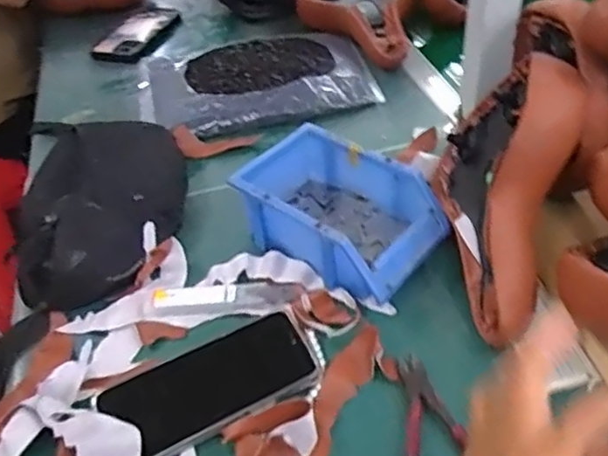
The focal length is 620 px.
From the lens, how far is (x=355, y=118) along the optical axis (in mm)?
806

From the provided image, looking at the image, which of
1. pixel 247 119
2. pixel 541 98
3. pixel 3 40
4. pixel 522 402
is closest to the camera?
pixel 522 402

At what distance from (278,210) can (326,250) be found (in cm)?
5.7

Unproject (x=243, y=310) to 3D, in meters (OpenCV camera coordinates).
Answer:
(-0.052, 0.072, 0.564)

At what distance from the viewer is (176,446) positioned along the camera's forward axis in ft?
1.553

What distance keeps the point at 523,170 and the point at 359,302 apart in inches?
7.32

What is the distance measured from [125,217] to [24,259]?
10.3 cm

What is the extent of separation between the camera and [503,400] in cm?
34.7

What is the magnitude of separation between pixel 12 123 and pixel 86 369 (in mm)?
817

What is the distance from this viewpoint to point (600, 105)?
531 mm

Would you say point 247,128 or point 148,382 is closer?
point 148,382

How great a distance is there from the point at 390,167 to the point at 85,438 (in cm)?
33.9

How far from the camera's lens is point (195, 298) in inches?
22.79

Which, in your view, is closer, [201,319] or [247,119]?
[201,319]

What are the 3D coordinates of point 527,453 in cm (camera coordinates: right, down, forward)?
(11.3, 11.4, 31.8)

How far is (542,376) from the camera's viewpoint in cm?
33.9

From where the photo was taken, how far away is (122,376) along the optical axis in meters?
0.537

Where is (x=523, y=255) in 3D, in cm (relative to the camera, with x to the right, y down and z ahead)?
(17.8, 2.2, 49.7)

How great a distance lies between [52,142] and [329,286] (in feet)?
1.385

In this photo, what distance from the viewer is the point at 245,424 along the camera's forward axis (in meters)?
0.480

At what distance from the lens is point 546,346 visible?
1.147 ft

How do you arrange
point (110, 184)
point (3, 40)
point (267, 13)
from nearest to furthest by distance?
point (110, 184)
point (267, 13)
point (3, 40)

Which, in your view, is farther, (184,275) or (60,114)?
(60,114)
